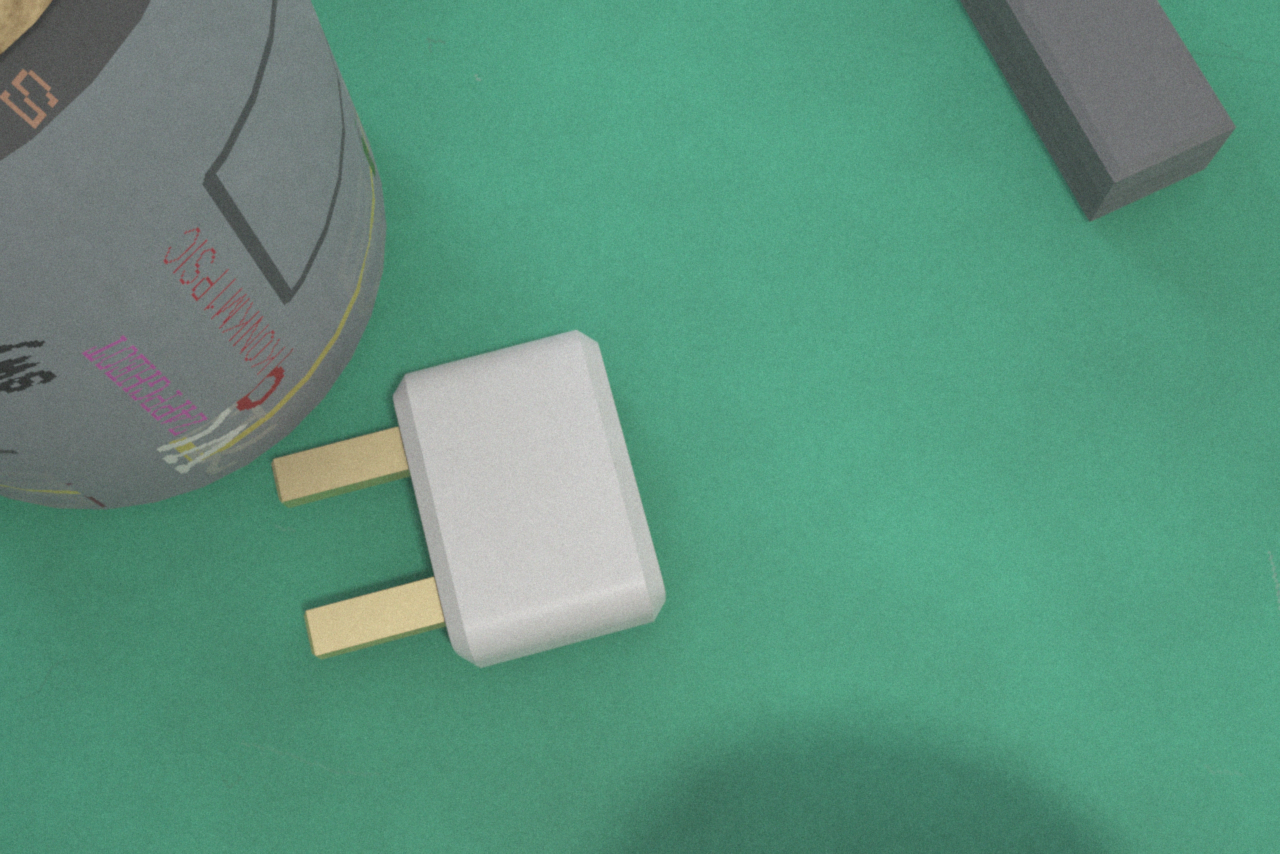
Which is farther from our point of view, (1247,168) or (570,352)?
(1247,168)

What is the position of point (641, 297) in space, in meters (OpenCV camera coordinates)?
(0.000, -0.019, 0.248)

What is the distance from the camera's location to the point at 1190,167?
9.66 inches

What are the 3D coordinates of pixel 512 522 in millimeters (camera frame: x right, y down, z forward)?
(-17, 13, 223)

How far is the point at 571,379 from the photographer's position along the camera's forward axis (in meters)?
0.23

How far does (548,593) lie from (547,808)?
32 mm

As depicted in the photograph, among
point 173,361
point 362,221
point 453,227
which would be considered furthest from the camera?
point 453,227

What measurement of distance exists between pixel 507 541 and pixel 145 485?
0.165ft

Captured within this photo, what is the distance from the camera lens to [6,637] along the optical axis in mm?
237

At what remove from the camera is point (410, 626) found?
0.741 feet

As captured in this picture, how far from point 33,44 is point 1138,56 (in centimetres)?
15.8

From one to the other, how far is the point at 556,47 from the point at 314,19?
0.206ft

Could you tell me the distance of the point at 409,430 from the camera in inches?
8.97

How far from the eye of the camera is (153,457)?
0.712 ft

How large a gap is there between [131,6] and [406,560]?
11.0 cm

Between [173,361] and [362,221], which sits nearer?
[173,361]

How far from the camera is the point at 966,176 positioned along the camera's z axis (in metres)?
0.25

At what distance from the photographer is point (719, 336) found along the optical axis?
24.6 cm

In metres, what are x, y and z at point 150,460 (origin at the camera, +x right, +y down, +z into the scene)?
(-0.064, 0.004, 0.218)

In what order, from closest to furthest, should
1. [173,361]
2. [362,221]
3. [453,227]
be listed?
[173,361], [362,221], [453,227]

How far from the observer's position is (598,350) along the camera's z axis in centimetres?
23.2

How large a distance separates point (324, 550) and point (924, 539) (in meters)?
0.09
